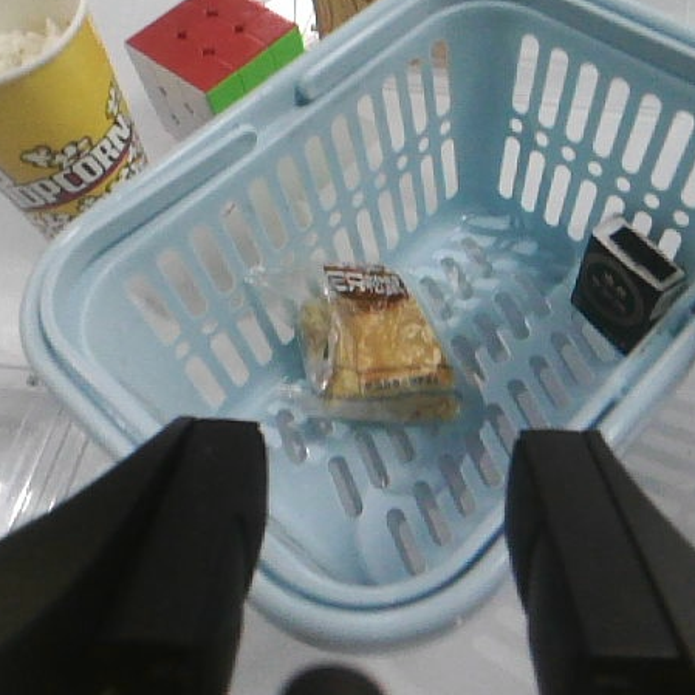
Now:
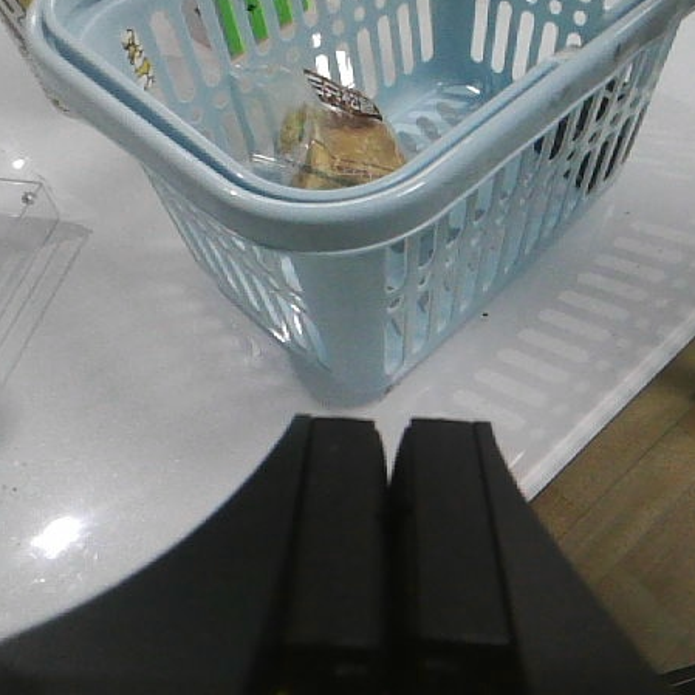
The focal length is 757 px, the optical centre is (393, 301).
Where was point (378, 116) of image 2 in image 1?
[405, 294]
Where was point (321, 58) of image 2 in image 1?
[340, 231]
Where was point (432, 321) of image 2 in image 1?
hidden
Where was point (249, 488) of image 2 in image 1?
on the gripper
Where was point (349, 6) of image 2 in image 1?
[369, 178]
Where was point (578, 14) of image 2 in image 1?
[621, 181]
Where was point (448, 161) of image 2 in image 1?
hidden
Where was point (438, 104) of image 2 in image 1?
[464, 240]
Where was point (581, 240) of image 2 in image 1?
hidden
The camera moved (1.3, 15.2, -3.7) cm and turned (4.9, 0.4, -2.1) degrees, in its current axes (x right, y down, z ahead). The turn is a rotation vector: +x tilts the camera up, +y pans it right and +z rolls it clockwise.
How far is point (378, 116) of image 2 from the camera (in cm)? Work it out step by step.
Same point in image 1: (405, 294)
Lens distortion: small
Corrected for the turn = (405, 294) rotated by (-4.9, -0.4, 2.1) degrees = (399, 359)
Disparity in y = 359 - 116 = 243 px
Pixels from centre = 359 - 301 = 58 px
Depth = (focal length × move down - pixels from centre × move ahead) / disparity = (757 × 15.2 - 58 × (-3.7)) / 243 = (11506.4 - (-214.6)) / 243 = 11721 / 243 = 48.2 cm
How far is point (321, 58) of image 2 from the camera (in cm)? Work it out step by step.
Same point in image 1: (340, 231)
Lens distortion: small
Corrected for the turn = (340, 231) rotated by (-4.9, -0.4, 2.1) degrees = (336, 294)
Disparity in y = 294 - 58 = 236 px
Pixels from centre = 294 - 301 = -7 px
Depth = (focal length × move down - pixels from centre × move ahead) / disparity = (757 × 15.2 - (-7) × (-3.7)) / 236 = (11506.4 - 25.9) / 236 = 11480.5 / 236 = 48.6 cm
